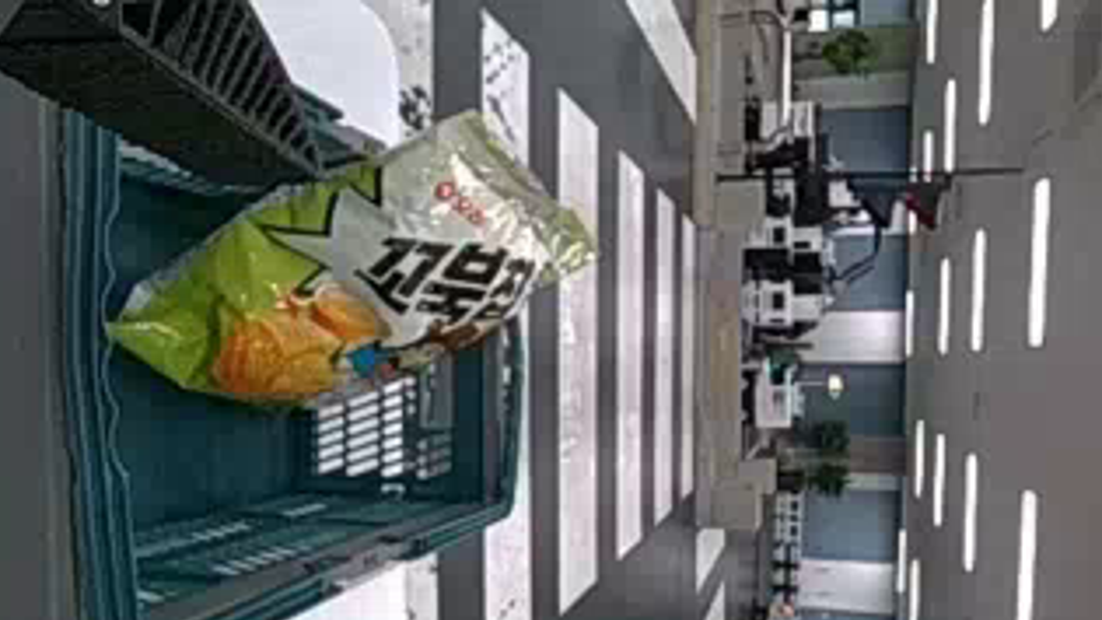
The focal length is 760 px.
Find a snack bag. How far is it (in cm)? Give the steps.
Location: (383, 260)
Edges: (161, 373), (536, 185)
Span in pixels = sqrt((536 - 161)^2 + (373 - 185)^2) = 419 px
Real span: about 21.1 cm
Depth = focal length * real span / span in pixels = 760 * 21.1 / 419 = 38.3 cm
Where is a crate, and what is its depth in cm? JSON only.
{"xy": [197, 513], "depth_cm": 43.7}
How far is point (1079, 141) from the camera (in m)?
4.989
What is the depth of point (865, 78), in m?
12.631
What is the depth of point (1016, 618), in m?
6.168
